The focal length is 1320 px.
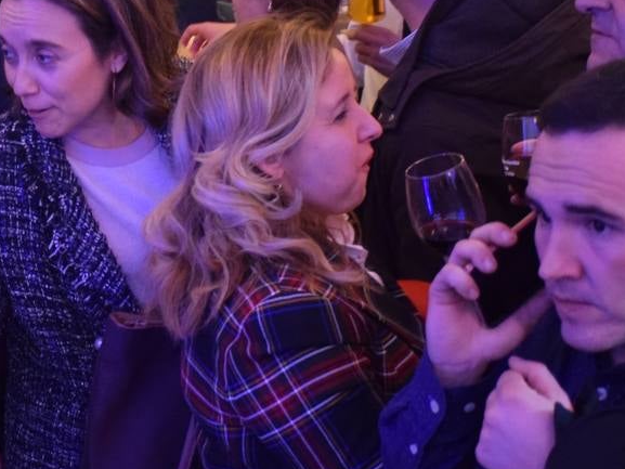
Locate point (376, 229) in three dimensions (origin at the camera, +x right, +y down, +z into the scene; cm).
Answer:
(13, -1, 277)

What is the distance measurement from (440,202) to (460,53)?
2.99ft

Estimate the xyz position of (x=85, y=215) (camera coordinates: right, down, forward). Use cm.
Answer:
(-37, -3, 214)

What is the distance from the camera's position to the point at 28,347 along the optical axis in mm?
2255

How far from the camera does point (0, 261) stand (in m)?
2.17

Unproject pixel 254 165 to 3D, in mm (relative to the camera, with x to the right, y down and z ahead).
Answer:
(-84, -100, 1904)

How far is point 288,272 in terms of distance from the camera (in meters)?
1.87

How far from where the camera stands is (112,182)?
87.0 inches

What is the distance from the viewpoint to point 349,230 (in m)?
2.09

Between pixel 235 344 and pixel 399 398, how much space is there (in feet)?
0.78

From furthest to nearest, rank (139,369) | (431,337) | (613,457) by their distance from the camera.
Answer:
1. (139,369)
2. (431,337)
3. (613,457)

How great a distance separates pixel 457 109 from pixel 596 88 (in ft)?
3.82

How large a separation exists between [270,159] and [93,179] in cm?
43

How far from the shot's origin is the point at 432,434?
5.57 ft

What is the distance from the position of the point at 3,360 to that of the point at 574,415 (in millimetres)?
1443

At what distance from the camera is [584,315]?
1.55m

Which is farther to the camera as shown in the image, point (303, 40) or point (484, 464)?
point (303, 40)

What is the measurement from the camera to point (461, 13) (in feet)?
9.23

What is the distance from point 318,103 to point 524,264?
15.1 inches

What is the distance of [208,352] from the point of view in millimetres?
1887

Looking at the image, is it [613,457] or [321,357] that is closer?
[613,457]

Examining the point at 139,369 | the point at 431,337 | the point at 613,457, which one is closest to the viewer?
the point at 613,457
